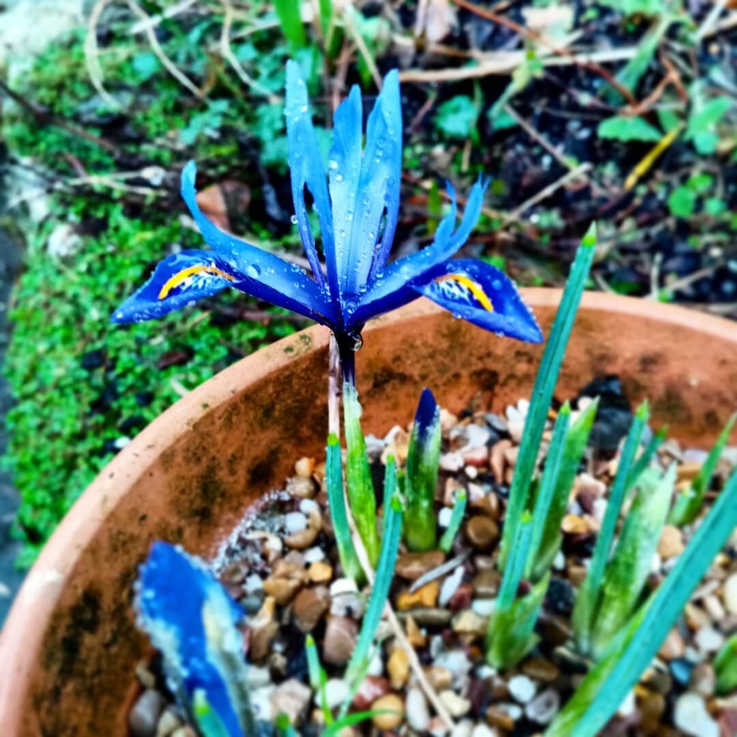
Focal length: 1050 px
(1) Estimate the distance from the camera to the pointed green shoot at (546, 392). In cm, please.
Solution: Depth: 16.2 cm.
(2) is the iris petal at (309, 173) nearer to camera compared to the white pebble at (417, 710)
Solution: yes
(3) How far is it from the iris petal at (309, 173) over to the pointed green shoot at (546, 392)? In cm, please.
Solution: About 5.0 cm apart.
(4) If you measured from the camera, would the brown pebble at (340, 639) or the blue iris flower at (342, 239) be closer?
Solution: The blue iris flower is closer to the camera.
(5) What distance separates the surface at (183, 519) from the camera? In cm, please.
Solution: Somewhere near 19.4 cm.
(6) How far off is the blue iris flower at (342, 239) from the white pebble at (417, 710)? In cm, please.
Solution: Around 8.7 cm, point to point.
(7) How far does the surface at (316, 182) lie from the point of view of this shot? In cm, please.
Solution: The surface at (316, 182) sits about 16.3 cm away.
